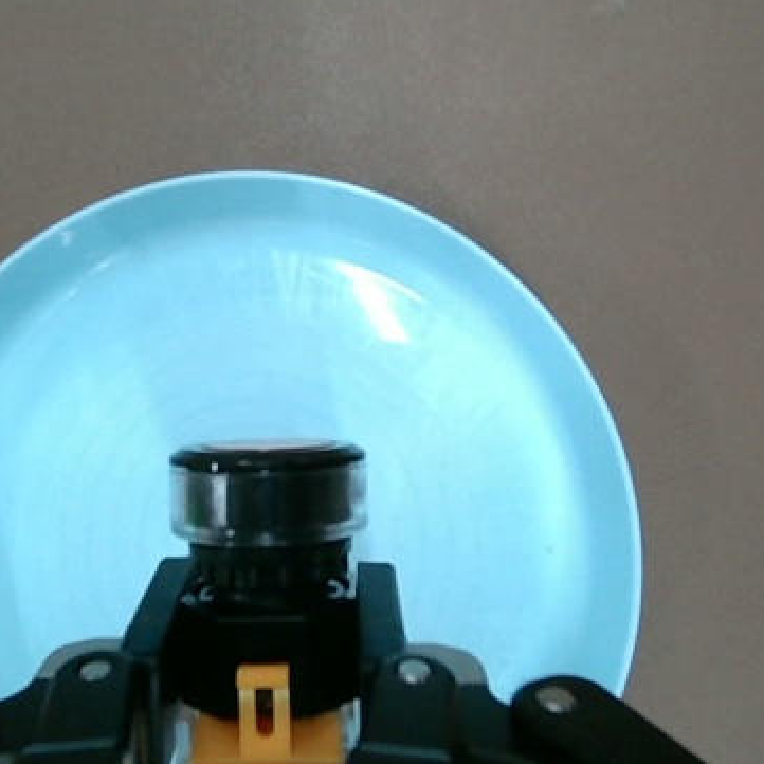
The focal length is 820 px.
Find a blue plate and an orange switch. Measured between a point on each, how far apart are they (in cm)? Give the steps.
Blue plate: at (64, 424), depth ≈ 21.3 cm
Orange switch: at (263, 737), depth ≈ 13.0 cm
Gap in the image plane ≈ 7.0 cm
Depth gap = 21.3 − 13.0 = 8.3 cm
Total distance = √(gap in the image plane² + depth gap²) = √(7.0² + 8.3²) = 10.9 cm
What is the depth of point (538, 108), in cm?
21.7
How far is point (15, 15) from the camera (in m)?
0.22
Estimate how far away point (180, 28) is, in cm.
22.2
